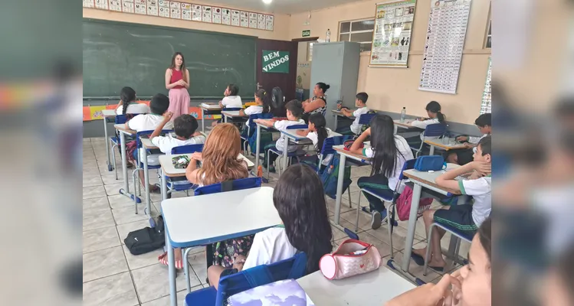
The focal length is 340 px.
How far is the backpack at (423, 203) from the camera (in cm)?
238.5
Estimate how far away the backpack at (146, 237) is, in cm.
252.3
